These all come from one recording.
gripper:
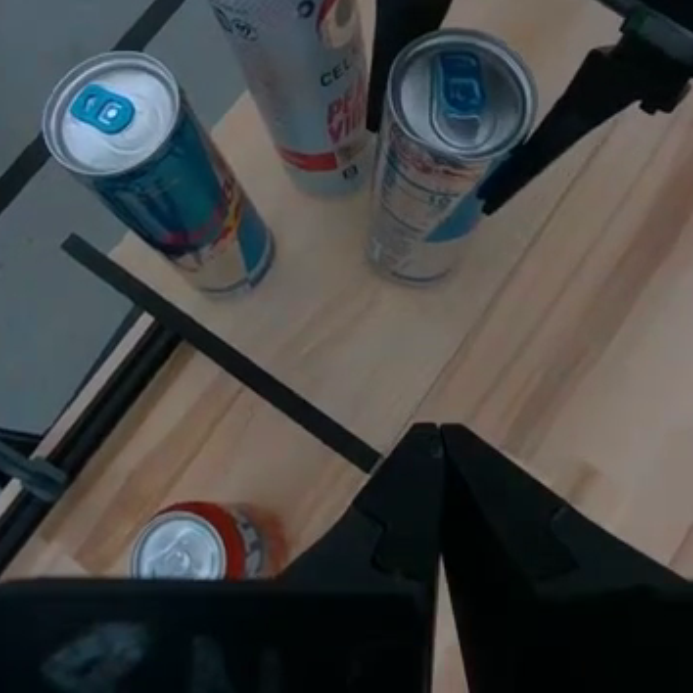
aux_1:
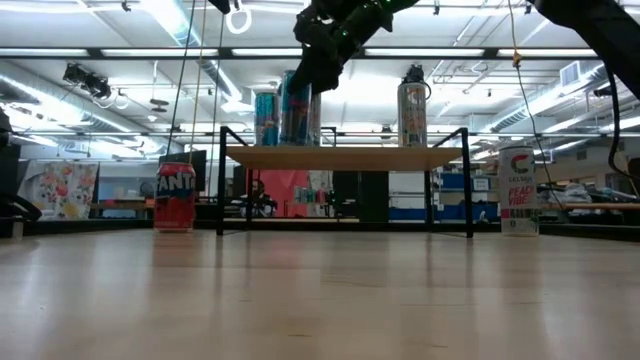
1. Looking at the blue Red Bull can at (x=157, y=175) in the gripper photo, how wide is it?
50 mm.
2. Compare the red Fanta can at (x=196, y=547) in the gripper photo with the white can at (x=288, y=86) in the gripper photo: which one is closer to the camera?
The white can.
